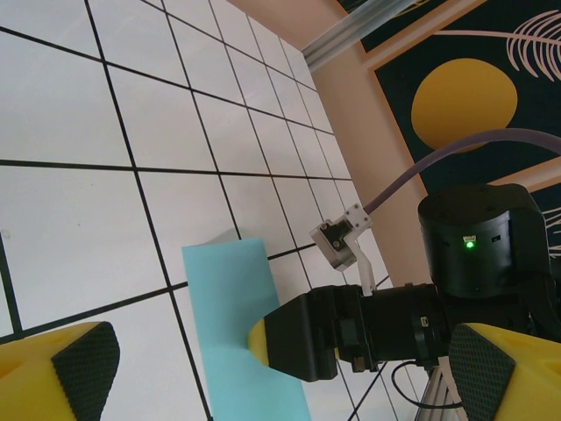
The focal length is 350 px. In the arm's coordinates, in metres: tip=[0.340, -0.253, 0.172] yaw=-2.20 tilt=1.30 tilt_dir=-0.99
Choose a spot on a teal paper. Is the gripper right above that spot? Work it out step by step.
Teal paper: pixel (232, 293)
Where the gripper would land: (30, 403)
Offset right in the image ≈ 0.128 m
Offset up in the image ≈ 0.107 m
Image right, in the arm's axes = (cos(yaw), sin(yaw)) = (cos(-2.20), sin(-2.20)) = (-0.589, -0.808)
Image up, in the arm's axes = (-sin(yaw), cos(yaw)) = (0.808, -0.589)
Move = offset right × image right + offset up × image up = 0.128 × (-0.589, -0.808) + 0.107 × (0.808, -0.589) = (0.011, -0.166) m
New position = tip + move = (0.340, -0.253) + (0.011, -0.166) = (0.351, -0.419) m
Distance to move = √(0.011² + (-0.166)²) = 0.166 m
Lined up (within 0.02 m)? 0.166 ≥ 0.02, so no
